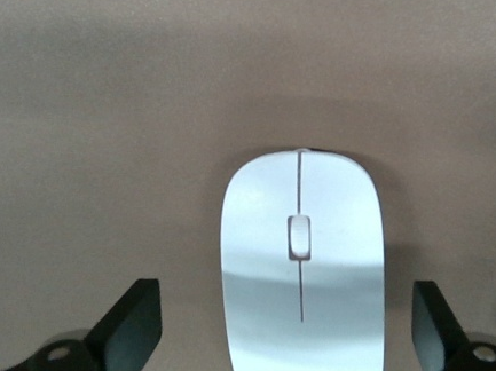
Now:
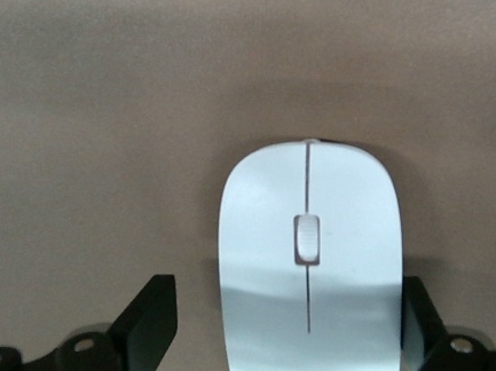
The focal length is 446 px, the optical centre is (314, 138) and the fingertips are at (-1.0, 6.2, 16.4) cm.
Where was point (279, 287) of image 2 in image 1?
[275, 281]
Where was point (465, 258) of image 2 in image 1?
[440, 254]
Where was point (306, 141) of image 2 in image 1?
[298, 150]
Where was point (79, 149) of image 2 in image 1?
[92, 157]
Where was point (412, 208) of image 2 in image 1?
[392, 210]
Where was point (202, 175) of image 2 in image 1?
[204, 181]
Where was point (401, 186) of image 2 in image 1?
[382, 190]
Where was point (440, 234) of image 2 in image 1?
[417, 233]
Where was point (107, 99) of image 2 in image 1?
[118, 112]
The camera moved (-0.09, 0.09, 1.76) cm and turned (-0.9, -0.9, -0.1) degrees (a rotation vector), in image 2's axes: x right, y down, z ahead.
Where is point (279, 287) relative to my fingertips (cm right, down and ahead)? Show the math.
Match in image 1: (275, 281)
Lens distortion: small
Corrected for the turn = (275, 281) rotated by (0.9, 0.9, 0.1) degrees = (282, 273)
Disparity in y = 273 - 287 = -14 px
Pixels from centre = 273 - 138 = 135 px
Depth = (focal length × move down - pixels from centre × move ahead) / disparity = (446 × 0.09 - 135 × 1.76) / (-14) = (40.14 - 237.6) / (-14) = -197.46 / (-14) = 14.1 cm
Right of the camera = (x - centre x) × depth / focal length = (279 - 314) × 14.1 / 446 = -1.1 cm
Down from the camera = (y - centre y) × depth / focal length = (287 - 138) × 14.1 / 446 = 4.7 cm
From the fingertips = (right, down, depth) - fingertips = (-1.1, 4.7, 14.1) - (-1.0, 6.2, 16.4) = (-0.1, -1.5, -2.3) cm
Between the fingers? maybe
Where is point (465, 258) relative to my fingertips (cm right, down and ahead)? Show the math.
Match in image 1: (440, 254)
Lens distortion: small
Corrected for the turn = (440, 254) rotated by (0.9, 0.9, 0.1) degrees = (447, 247)
Disparity in x = 447 - 465 = -18 px
Pixels from centre = 447 - 314 = 133 px
Depth = (focal length × move right - pixels from centre × move ahead) / disparity = (446 × (-0.09) - 133 × 1.76) / (-18) = (-40.14 - 234.08) / (-18) = -274.22 / (-18) = 15.2 cm
Right of the camera = (x - centre x) × depth / focal length = (465 - 314) × 15.2 / 446 = 5.1 cm
Down from the camera = (y - centre y) × depth / focal length = (258 - 138) × 15.2 / 446 = 4.1 cm
From the fingertips = (right, down, depth) - fingertips = (5.1, 4.1, 15.2) - (-1.0, 6.2, 16.4) = (6.1, -2.1, -1.2) cm
Between the fingers? no
